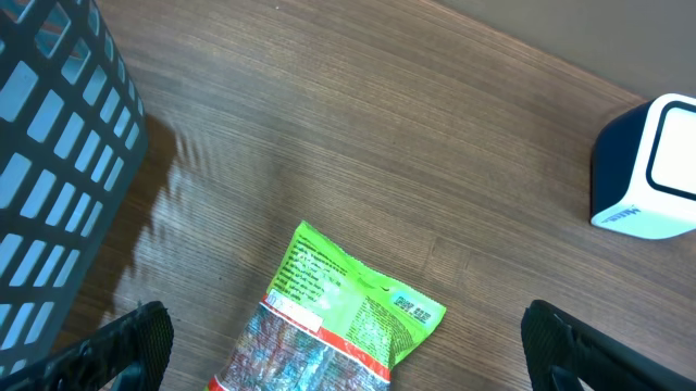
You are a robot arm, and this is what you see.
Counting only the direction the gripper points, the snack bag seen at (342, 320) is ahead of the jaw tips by 130 mm.
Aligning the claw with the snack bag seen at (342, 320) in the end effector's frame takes 4 mm left and 132 mm down.
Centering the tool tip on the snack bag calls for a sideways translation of 4 mm left.
